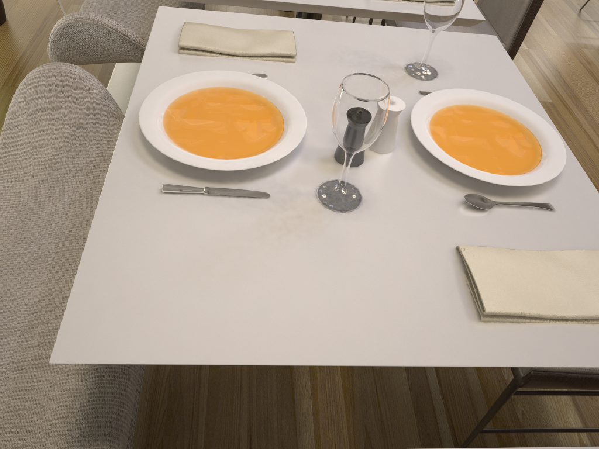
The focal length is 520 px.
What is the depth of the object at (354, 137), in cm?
85.1
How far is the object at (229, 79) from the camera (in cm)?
101.9
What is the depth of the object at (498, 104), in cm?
108.2
